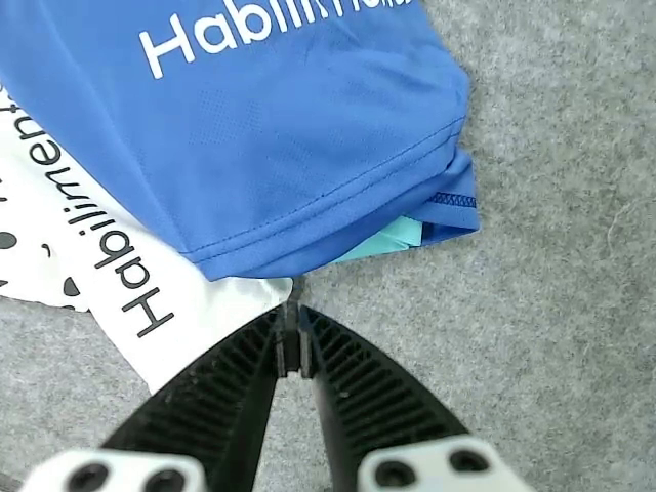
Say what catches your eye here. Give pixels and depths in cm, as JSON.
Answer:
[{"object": "teal shirt", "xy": [395, 238], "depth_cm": 23.6}, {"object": "blue shirt", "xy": [287, 133], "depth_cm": 18.4}, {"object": "white shirt", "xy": [174, 308], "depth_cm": 22.1}]

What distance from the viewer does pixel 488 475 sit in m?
0.071

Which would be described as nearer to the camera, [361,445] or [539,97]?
[361,445]

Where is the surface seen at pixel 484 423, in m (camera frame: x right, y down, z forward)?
(0.101, 0.110, 0.281)

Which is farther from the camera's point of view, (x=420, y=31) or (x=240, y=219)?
(x=420, y=31)

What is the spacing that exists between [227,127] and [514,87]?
0.159 metres

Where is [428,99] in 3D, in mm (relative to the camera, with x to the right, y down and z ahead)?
(51, -63, 208)

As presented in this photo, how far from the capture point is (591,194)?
0.843ft

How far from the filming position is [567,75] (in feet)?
0.807

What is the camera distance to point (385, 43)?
20.4 cm

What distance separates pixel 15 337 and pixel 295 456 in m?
0.183

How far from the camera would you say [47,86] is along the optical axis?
0.634 ft

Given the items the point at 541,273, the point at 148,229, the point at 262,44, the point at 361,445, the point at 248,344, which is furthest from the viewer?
the point at 541,273

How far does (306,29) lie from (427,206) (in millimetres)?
98

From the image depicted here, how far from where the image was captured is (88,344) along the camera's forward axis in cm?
28.0

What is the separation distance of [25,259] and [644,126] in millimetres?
323

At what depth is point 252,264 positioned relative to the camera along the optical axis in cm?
20.0

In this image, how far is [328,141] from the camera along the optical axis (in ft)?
0.619
